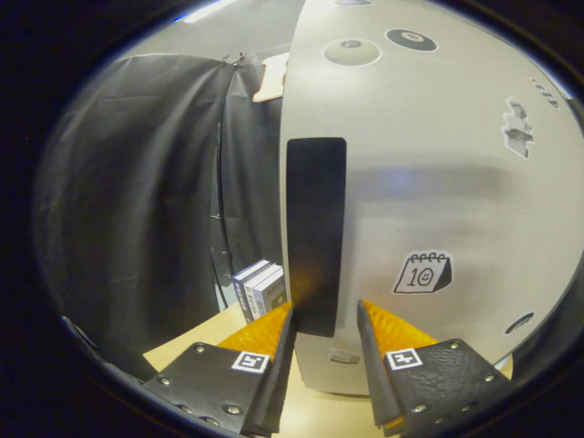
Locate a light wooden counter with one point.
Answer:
(204, 336)

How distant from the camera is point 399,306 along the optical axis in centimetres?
11.1

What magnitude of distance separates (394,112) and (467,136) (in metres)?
0.05

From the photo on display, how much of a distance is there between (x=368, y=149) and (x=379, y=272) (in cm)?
8.5

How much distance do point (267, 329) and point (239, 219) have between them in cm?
75.8

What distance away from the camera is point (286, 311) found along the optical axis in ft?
0.38

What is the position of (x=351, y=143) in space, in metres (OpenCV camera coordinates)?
(0.032, -0.050, 0.103)

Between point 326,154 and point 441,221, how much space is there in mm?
80

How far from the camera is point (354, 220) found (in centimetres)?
11.1

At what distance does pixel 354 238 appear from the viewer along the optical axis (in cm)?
11.3

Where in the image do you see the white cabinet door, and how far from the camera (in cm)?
(452, 182), 8.6 cm

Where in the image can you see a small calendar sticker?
(423, 272)

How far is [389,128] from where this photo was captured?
94 millimetres

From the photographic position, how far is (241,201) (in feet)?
2.60

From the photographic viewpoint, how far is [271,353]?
71 millimetres

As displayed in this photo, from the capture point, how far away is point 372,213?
107 millimetres

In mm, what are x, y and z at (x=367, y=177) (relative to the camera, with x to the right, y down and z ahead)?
(41, -27, 104)
